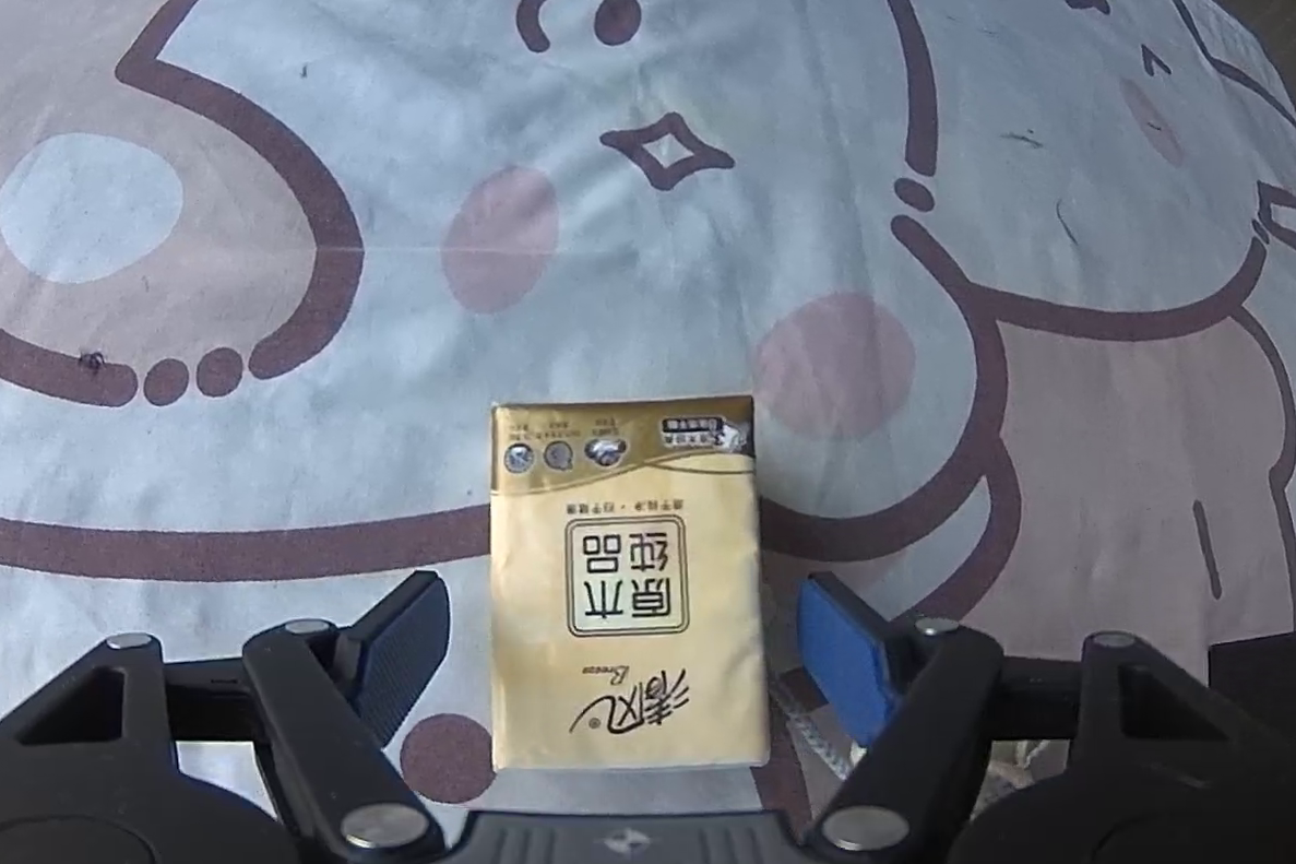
Prompt: width of the yellow rectangular tissue pack in centimeters?
Response: 5.2 cm

Prompt: What's the z-distance of the cartoon-print cloth from the camera in centimeters?
Response: 21.3 cm

Prompt: distance camera the yellow rectangular tissue pack
Give it in centimeters.
Response: 15.9 cm

